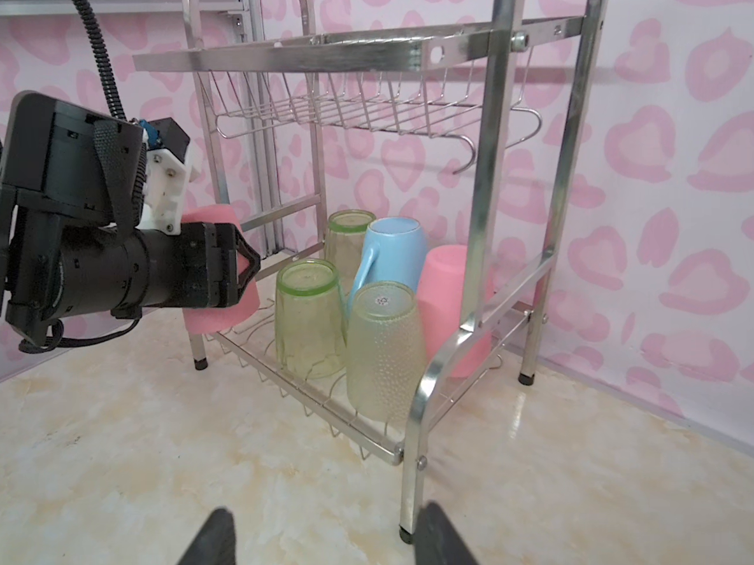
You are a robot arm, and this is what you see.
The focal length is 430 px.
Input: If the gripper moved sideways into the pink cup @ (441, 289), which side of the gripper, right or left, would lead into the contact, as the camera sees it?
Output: right
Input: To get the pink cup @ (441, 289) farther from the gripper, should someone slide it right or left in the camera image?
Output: right
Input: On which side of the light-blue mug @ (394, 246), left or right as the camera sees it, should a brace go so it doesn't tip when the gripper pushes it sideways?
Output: right
